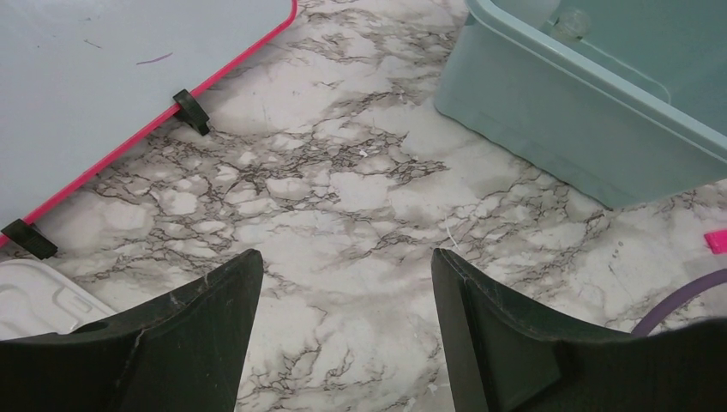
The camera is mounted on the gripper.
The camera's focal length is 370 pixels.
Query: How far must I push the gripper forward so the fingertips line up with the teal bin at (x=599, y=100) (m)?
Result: Estimated 0.170 m.
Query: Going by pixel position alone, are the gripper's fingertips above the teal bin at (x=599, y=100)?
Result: No.
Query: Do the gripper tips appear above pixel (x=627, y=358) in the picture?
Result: Yes.
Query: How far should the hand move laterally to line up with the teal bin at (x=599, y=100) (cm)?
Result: 19.3 cm to the right or so.
